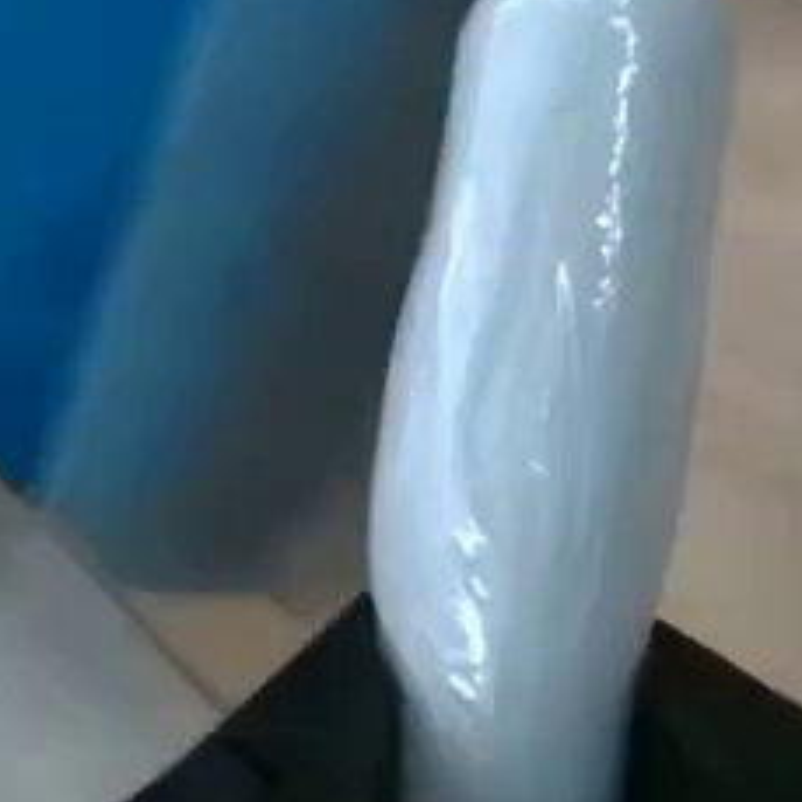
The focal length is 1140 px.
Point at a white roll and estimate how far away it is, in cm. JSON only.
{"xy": [558, 299], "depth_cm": 8.3}
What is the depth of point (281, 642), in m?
0.243
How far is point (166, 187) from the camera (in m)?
0.173
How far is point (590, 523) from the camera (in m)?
0.082
